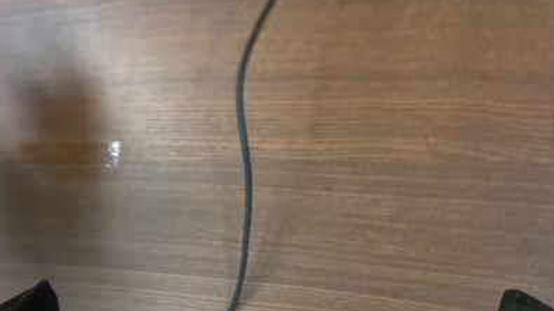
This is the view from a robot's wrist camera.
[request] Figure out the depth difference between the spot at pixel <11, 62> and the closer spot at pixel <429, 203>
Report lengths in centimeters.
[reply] 6.5
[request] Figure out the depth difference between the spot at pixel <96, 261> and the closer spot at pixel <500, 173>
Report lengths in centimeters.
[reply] 6.1
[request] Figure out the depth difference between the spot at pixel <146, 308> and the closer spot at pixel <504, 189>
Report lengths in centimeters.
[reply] 5.3
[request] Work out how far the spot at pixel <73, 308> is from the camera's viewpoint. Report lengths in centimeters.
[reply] 33.6
